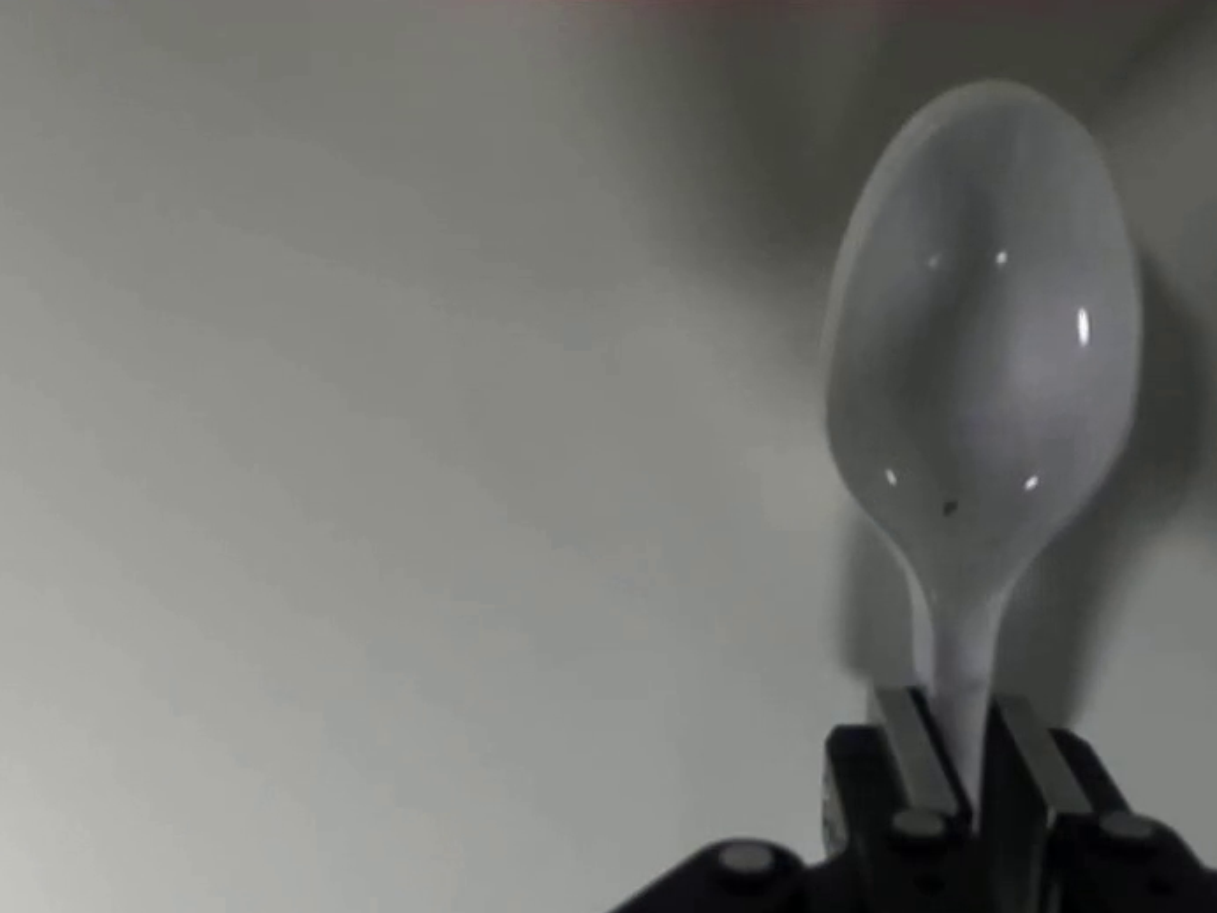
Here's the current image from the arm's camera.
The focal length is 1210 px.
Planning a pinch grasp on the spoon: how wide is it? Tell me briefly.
39 mm, roughly.
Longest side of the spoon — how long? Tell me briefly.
Roughly 78 mm.
